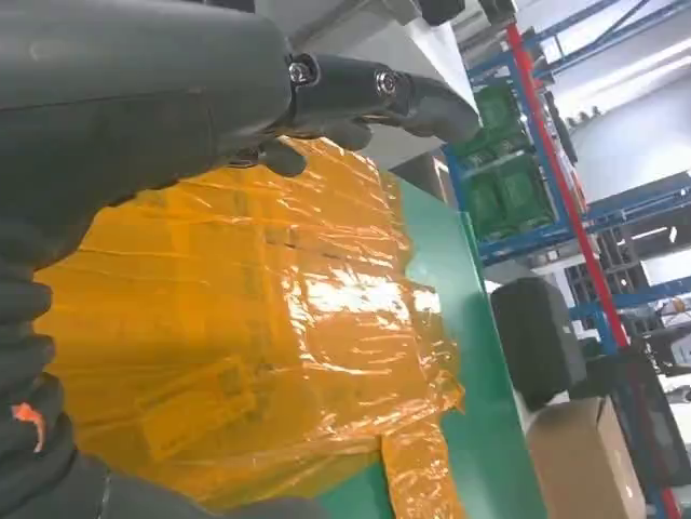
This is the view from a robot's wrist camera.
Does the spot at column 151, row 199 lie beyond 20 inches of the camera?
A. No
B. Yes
A
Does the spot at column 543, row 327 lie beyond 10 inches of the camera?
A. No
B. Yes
B
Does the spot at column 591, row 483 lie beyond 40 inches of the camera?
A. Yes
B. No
B
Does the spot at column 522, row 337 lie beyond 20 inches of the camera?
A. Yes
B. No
A
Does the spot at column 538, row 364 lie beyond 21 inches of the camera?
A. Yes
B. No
A
